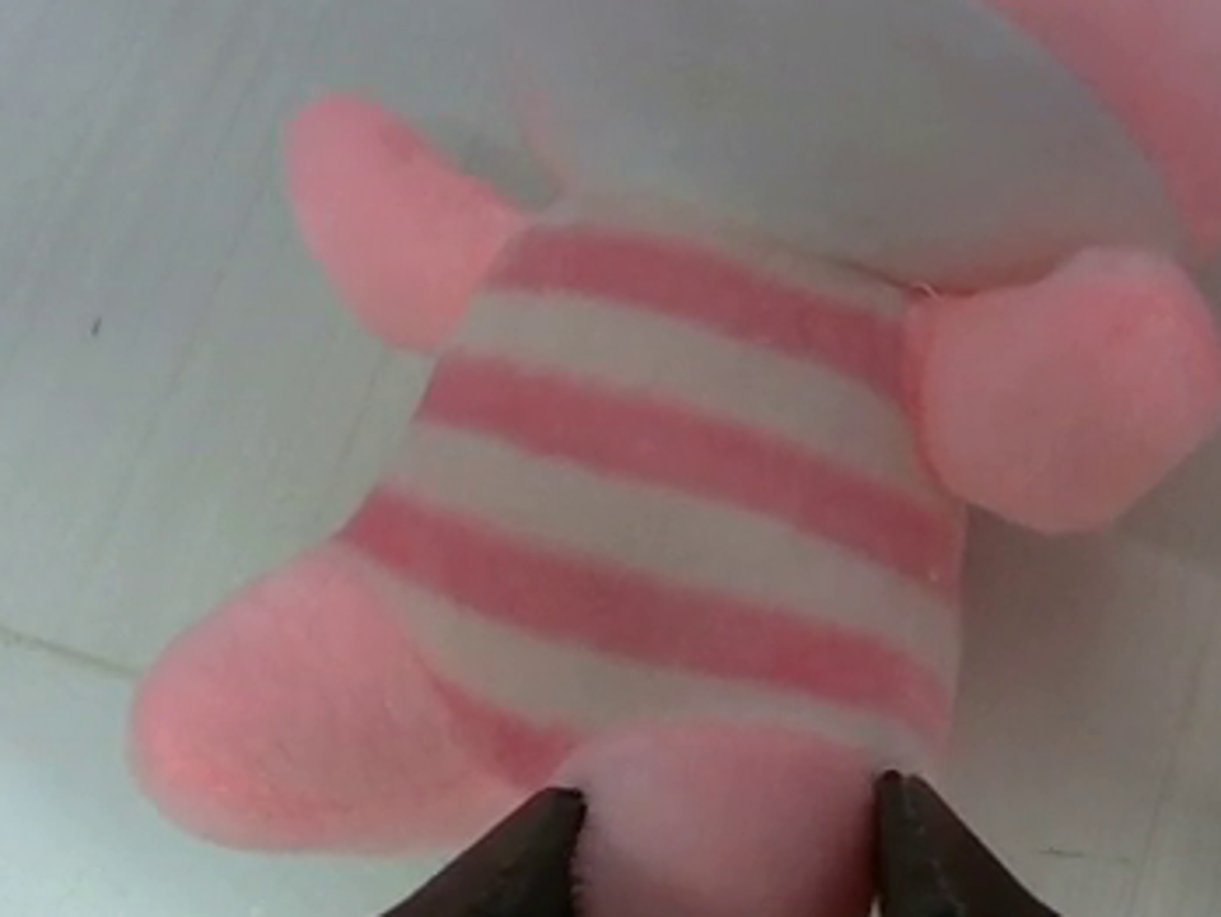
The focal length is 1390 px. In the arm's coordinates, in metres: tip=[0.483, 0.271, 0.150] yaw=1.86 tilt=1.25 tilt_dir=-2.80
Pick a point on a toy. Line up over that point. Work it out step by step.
Toy: at (893, 78)
Where the gripper would land: (731, 812)
Gap right in the picture ~ 0.022 m
Gap up in the picture ~ 0.068 m
Picture right, in the arm's axes = (cos(yaw), sin(yaw)) = (cos(1.86), sin(1.86)) = (-0.285, 0.958)
Picture up, in the arm's axes = (-sin(yaw), cos(yaw)) = (-0.958, -0.285)
Move = gap right * picture right + gap up * picture up = 0.022 * (-0.285, 0.958) + 0.068 * (-0.958, -0.285) = (-0.071, 0.002) m
Goal = tip + move = (0.483, 0.271) + (-0.071, 0.002) = (0.412, 0.273) m
Distance to move = sqrt((-0.071)**2 + 0.002**2) = 0.071 m
Lined up to begin with (within 0.02 m)? 0.071 >= 0.02, so no
